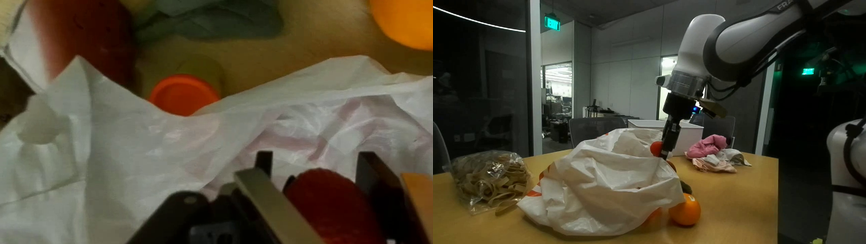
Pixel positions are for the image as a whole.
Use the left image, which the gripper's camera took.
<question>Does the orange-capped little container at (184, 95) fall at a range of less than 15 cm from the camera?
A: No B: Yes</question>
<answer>A: No</answer>
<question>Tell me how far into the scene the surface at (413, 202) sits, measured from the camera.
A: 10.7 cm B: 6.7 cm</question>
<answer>A: 10.7 cm</answer>
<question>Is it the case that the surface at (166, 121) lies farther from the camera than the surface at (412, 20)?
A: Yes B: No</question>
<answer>A: Yes</answer>
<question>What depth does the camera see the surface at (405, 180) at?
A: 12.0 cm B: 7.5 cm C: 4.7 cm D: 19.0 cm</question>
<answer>A: 12.0 cm</answer>
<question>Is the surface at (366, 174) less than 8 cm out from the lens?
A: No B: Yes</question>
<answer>A: No</answer>
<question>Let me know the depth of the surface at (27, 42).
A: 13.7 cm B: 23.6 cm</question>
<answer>B: 23.6 cm</answer>
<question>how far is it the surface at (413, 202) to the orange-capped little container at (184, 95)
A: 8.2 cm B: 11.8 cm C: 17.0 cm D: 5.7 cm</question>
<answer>C: 17.0 cm</answer>
